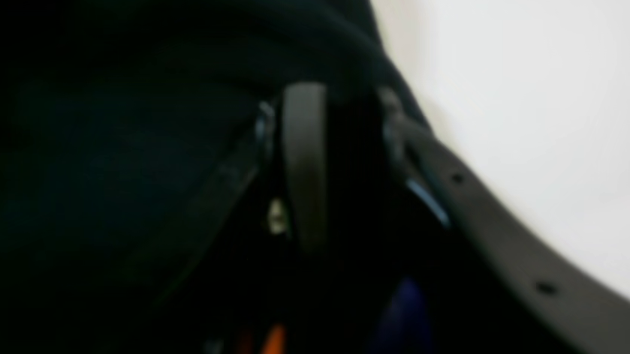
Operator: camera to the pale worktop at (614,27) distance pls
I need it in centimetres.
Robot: 11.7
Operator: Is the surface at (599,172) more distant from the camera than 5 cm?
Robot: yes
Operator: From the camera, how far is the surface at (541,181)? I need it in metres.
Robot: 0.116
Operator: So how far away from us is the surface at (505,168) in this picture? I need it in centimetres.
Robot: 12.0
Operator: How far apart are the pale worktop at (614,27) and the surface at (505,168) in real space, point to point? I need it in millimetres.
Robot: 56
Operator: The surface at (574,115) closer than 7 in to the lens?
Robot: yes
